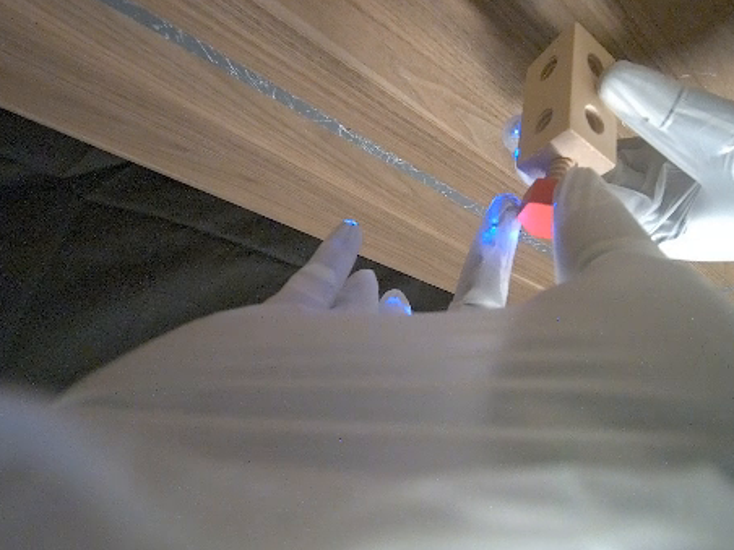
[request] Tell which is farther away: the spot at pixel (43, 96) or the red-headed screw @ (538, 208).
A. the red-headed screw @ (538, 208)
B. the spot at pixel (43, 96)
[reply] B.
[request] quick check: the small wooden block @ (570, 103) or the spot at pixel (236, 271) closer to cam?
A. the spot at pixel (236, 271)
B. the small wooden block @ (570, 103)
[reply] B.
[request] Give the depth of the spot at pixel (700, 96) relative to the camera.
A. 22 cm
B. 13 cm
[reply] B.
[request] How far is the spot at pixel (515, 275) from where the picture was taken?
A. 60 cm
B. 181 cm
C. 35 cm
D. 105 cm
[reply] A.
